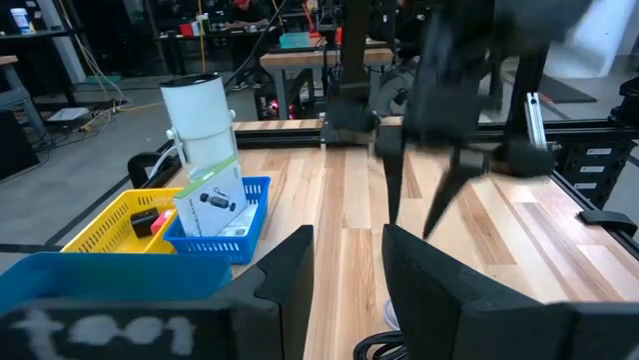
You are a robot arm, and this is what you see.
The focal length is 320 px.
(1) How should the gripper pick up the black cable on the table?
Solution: Pinch it gently and lift slowly.
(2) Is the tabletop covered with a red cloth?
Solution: No, the tabletop is bare wood.
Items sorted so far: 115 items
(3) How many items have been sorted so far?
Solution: So far, 115 items have been sorted.
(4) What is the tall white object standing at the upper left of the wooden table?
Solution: It is a white bucket with a handle.
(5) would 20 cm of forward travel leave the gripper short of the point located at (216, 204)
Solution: yep
